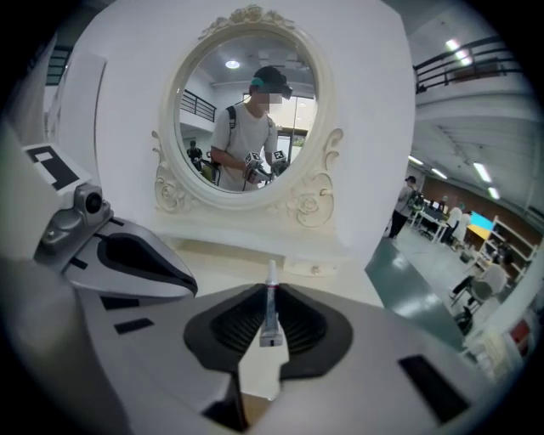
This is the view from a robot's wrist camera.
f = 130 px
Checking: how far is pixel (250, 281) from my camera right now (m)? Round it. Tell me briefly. Estimated at 0.33 metres.
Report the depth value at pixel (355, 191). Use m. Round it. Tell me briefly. Roughly 0.37 metres from the viewpoint.
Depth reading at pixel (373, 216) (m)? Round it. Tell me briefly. Roughly 0.42 metres from the viewpoint.
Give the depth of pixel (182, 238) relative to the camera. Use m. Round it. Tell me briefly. 0.33 metres or so.
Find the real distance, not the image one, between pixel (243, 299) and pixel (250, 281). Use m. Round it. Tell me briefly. Approximately 0.28 metres.
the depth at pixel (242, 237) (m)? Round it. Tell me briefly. Estimated at 0.35 metres.
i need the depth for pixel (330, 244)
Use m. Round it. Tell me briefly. Around 0.37 metres.
